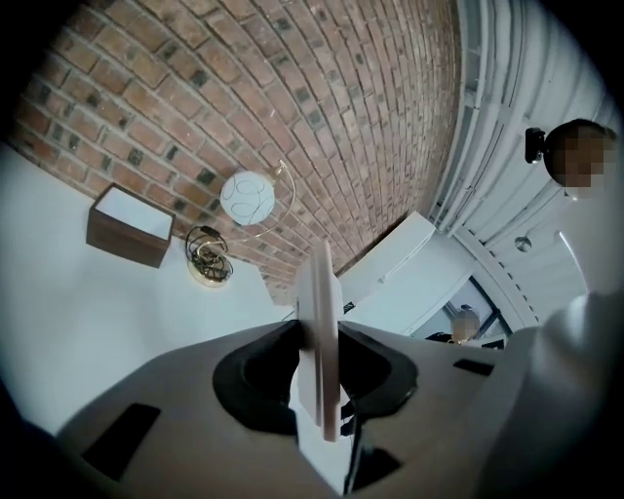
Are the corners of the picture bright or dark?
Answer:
Dark, nearly black
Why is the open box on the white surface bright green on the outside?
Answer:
It isn't green; it's brown.
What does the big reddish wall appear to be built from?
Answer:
Bricks and mortar
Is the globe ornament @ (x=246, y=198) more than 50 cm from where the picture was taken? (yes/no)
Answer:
no
